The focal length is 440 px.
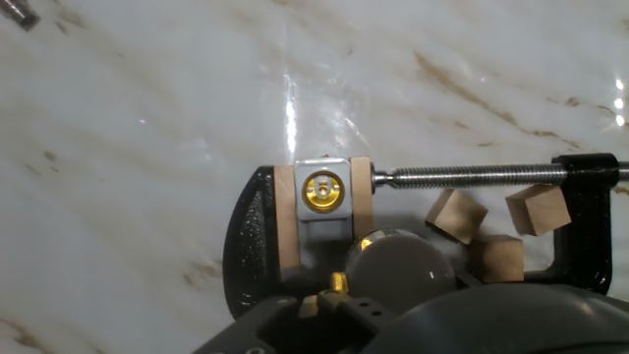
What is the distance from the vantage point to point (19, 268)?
34.5 cm

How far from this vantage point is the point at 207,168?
1.142 feet

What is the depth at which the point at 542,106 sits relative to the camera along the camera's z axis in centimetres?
35.3

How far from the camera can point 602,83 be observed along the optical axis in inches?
13.92

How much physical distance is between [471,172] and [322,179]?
0.11m

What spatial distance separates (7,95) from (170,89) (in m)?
0.12

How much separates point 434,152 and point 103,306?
0.936 feet

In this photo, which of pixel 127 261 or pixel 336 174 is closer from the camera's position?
pixel 336 174

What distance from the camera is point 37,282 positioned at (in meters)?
0.34

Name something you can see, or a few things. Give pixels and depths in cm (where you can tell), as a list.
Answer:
- small frosted white globe bulb (397, 262)
- brass-lined white socket (322, 192): 31.4 cm

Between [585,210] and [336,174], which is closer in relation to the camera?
[336,174]

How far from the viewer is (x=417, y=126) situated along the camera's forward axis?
0.35 m

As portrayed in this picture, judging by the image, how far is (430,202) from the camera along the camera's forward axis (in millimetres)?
352

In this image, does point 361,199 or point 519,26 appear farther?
point 519,26

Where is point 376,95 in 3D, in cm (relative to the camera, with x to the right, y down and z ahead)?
(4.4, -6.6, 35.0)

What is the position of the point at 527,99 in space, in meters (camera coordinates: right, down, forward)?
(0.162, -0.062, 0.352)

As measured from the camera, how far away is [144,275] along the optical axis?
0.35m

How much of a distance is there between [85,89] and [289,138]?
0.16 meters
